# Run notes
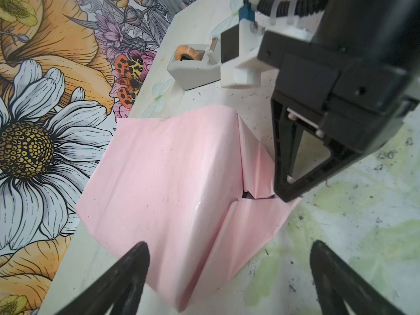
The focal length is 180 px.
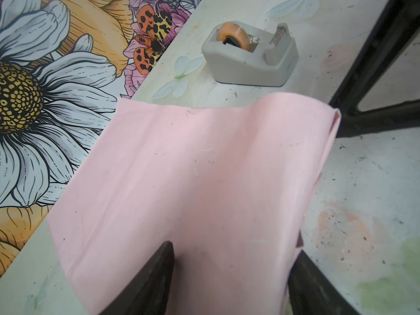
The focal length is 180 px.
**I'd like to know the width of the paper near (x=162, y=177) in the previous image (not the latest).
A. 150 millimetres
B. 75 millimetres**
A.

